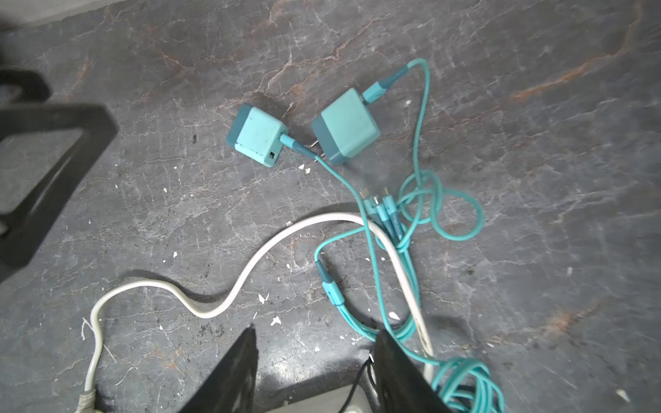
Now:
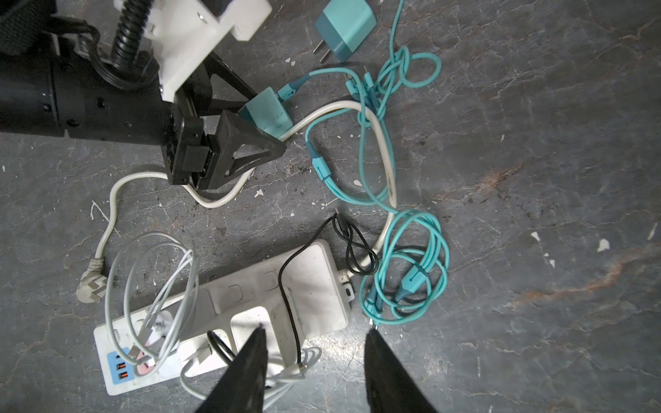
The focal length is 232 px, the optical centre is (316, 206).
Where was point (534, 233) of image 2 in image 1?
[621, 392]
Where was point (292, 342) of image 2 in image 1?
out of view
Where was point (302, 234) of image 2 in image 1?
[330, 374]
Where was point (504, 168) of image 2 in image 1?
[575, 308]
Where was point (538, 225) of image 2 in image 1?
[626, 382]
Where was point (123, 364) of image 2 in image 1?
out of view
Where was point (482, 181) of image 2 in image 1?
[549, 322]
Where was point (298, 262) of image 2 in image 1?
out of view
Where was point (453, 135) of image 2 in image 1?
[507, 264]
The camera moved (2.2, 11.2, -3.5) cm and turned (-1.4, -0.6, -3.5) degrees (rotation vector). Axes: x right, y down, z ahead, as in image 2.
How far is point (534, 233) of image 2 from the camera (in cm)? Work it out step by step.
Same point in image 1: (621, 392)
Lens distortion: small, but non-square pixels can throw off triangulation
Depth by eye ≈ 20.2 cm
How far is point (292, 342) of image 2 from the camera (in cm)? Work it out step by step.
Same point in image 1: out of view, so can't triangulate
Depth by eye ≈ 18.6 cm
